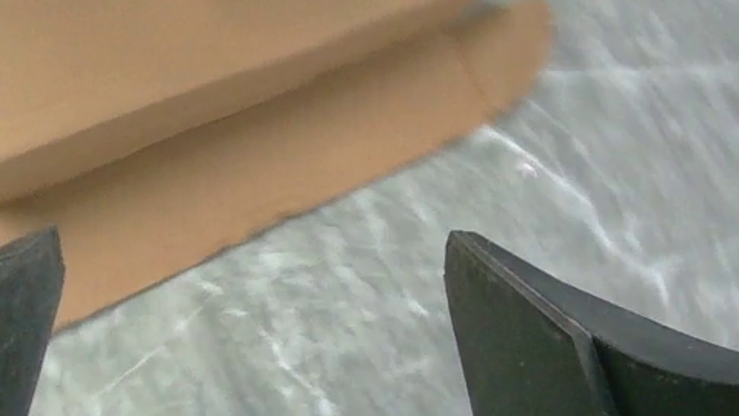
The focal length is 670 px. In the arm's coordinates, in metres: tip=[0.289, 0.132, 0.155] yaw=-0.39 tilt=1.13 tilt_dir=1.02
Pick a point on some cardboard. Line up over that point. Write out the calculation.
Cardboard: at (179, 201)
Spot straight below the gripper: (160, 285)
Offset right in the picture ≈ 0.007 m
Offset up in the picture ≈ 0.038 m
Picture right, in the arm's axes = (cos(yaw), sin(yaw)) = (cos(-0.39), sin(-0.39)) = (0.925, -0.380)
Picture up, in the arm's axes = (-sin(yaw), cos(yaw)) = (0.380, 0.925)
Move = offset right × picture right + offset up × picture up = 0.007 × (0.925, -0.380) + 0.038 × (0.380, 0.925) = (0.021, 0.032) m
Target = tip + move = (0.289, 0.132) + (0.021, 0.032) = (0.310, 0.164) m
Length of the move = √(0.021² + 0.032²) = 0.038 m
Lined up before the move (within 0.02 m)? 0.038 ≥ 0.02, so no
